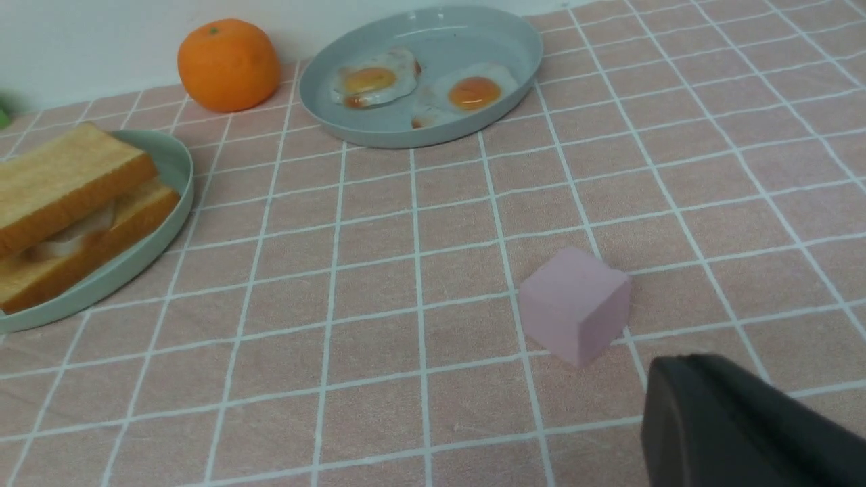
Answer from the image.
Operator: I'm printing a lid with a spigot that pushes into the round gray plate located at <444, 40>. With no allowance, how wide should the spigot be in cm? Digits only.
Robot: 18
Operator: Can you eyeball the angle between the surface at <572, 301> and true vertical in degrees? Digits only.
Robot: 87
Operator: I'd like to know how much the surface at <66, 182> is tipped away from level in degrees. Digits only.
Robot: 6
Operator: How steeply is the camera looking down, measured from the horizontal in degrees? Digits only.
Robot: 42
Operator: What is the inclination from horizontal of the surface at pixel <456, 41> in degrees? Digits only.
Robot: 7
